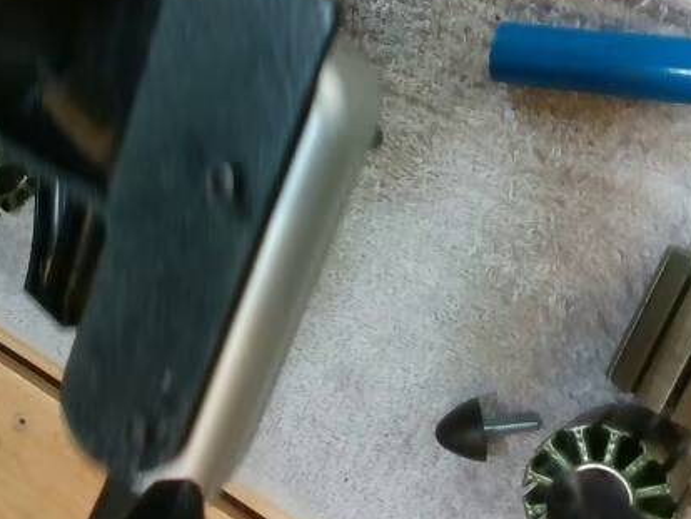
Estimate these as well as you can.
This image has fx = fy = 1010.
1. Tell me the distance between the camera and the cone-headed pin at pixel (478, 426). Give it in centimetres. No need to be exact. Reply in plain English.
Its depth is about 31 centimetres.
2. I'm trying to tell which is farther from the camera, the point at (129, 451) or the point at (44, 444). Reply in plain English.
The point at (44, 444) is further away.
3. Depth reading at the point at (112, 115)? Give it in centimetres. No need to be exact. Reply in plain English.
Roughly 17 centimetres from the viewpoint.
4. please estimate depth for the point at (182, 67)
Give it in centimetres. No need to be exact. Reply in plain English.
15 centimetres.
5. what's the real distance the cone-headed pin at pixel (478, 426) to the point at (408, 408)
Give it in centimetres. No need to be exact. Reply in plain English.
About 3 centimetres.
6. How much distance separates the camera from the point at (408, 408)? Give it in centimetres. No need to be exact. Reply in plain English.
The depth is 33 centimetres.
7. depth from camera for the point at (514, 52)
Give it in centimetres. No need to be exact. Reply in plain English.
About 30 centimetres from the camera.
